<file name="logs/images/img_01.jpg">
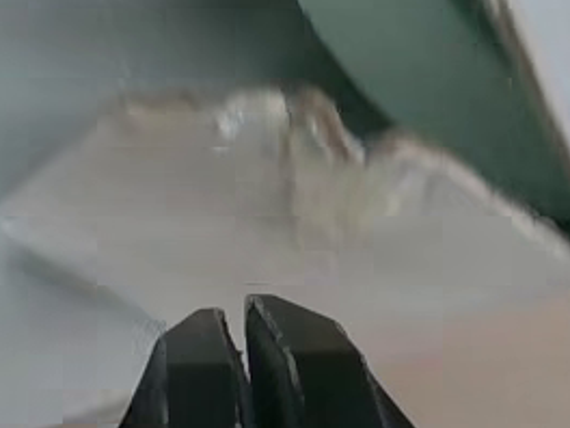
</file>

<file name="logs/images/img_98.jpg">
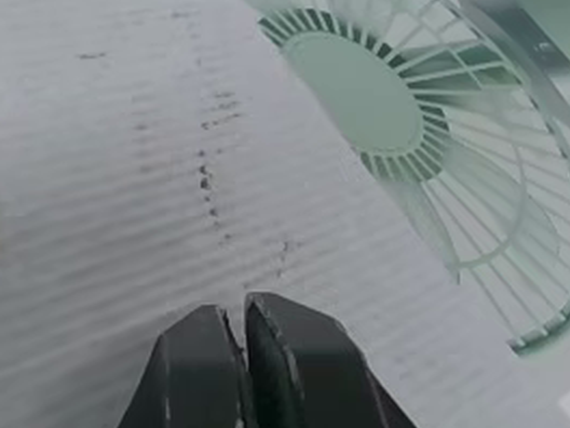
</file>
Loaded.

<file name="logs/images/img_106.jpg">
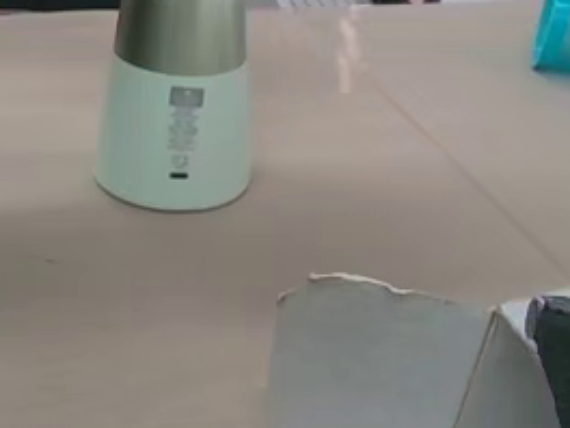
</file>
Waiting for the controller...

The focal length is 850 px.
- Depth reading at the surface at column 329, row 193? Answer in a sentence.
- Looking through the camera, the surface at column 329, row 193 is about 437 mm away.
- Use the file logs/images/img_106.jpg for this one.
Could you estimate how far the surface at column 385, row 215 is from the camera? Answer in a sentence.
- The distance from the camera to the surface at column 385, row 215 is 424 mm.
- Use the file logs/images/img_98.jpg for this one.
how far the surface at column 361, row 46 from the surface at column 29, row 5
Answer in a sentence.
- Going straight from the surface at column 361, row 46 to the surface at column 29, row 5 covers 71 mm.
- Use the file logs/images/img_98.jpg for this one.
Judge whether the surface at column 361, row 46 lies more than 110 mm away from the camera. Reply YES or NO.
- YES
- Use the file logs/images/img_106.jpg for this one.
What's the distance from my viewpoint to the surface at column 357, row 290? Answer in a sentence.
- Along the camera's viewing axis, the surface at column 357, row 290 is 243 mm out.
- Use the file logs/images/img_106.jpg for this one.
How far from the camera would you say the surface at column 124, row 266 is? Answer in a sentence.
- The range from the camera to the surface at column 124, row 266 is 360 mm.
